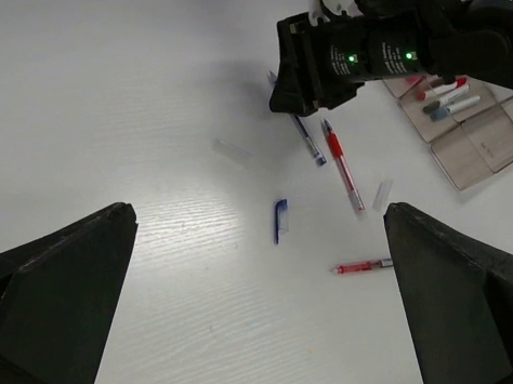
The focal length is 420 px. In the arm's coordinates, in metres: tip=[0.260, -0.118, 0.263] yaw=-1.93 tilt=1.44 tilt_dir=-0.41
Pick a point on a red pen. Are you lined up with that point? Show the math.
Red pen: pixel (331, 138)
Spot straight below the gripper: (152, 327)
Gap right in the image ≈ 0.180 m
Gap up in the image ≈ 0.228 m
Image right, in the arm's axes = (cos(yaw), sin(yaw)) = (cos(-1.93), sin(-1.93)) = (-0.352, -0.936)
Image up, in the arm's axes = (-sin(yaw), cos(yaw)) = (0.936, -0.352)
Move = gap right × image right + gap up × image up = 0.180 × (-0.352, -0.936) + 0.228 × (0.936, -0.352) = (0.150, -0.249) m
Target = tip + move = (0.260, -0.118) + (0.150, -0.249) = (0.410, -0.367) m
Length of the move = √(0.150² + (-0.249)²) = 0.291 m
Lined up (within 0.02 m)? 0.291 ≥ 0.02, so no
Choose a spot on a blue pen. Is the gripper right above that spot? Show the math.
Blue pen: pixel (310, 142)
Spot straight below the gripper: (152, 327)
Gap right in the image ≈ 0.152 m
Gap up in the image ≈ 0.217 m
Image right, in the arm's axes = (cos(yaw), sin(yaw)) = (cos(-1.93), sin(-1.93)) = (-0.352, -0.936)
Image up, in the arm's axes = (-sin(yaw), cos(yaw)) = (0.936, -0.352)
Move = gap right × image right + gap up × image up = 0.152 × (-0.352, -0.936) + 0.217 × (0.936, -0.352) = (0.150, -0.219) m
Target = tip + move = (0.260, -0.118) + (0.150, -0.219) = (0.410, -0.337) m
Length of the move = √(0.150² + (-0.219)²) = 0.265 m
Lined up (within 0.02 m)? 0.265 ≥ 0.02, so no
